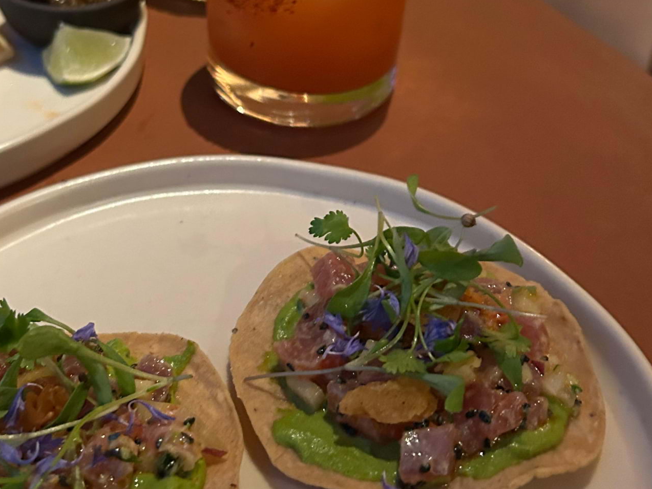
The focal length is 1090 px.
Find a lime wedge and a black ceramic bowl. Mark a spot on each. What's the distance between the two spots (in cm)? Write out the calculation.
Lime wedge: pixel (84, 55), depth ≈ 42.6 cm
Black ceramic bowl: pixel (74, 15), depth ≈ 43.2 cm
Difference in the image plane ≈ 1.7 cm
Depth difference = 43.2 − 42.6 = 0.6 cm
Distance = √(difference in the image plane² + depth difference²) = √(1.7² + 0.6²) = 1.8 cm
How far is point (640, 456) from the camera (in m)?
0.30
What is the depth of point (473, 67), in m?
0.45
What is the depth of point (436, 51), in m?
0.46
